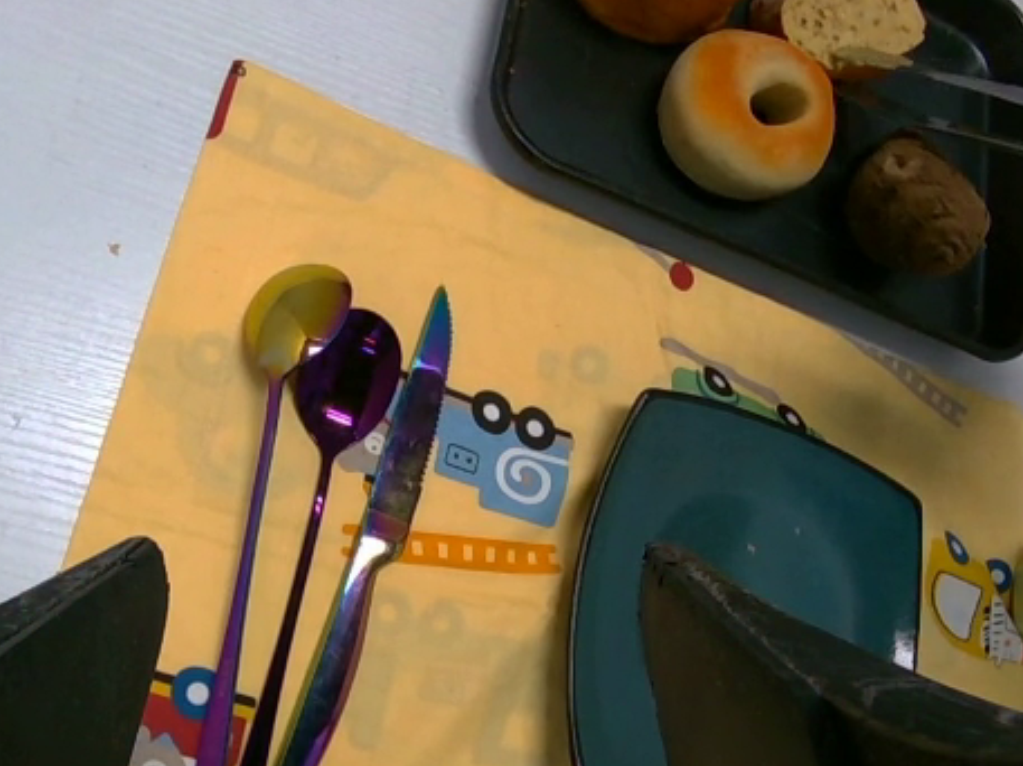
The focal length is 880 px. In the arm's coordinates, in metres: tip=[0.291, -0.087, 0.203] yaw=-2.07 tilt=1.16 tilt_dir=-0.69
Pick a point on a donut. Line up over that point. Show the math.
Donut: at (746, 113)
Where the gripper would land: (208, 621)
Error right in the image ≈ 0.225 m
Error up in the image ≈ 0.240 m
Image right, in the arm's axes = (cos(yaw), sin(yaw)) = (cos(-2.07), sin(-2.07)) = (-0.479, -0.878)
Image up, in the arm's axes = (-sin(yaw), cos(yaw)) = (0.878, -0.479)
Move = error right · image right + error up · image up = 0.225 · (-0.479, -0.878) + 0.240 · (0.878, -0.479) = (0.103, -0.313) m
Goal = tip + move = (0.291, -0.087) + (0.103, -0.313) = (0.394, -0.400) m
Distance to move = √(0.103² + (-0.313)²) = 0.330 m
Lined up to begin with (within 0.02 m)? 0.330 ≥ 0.02, so no
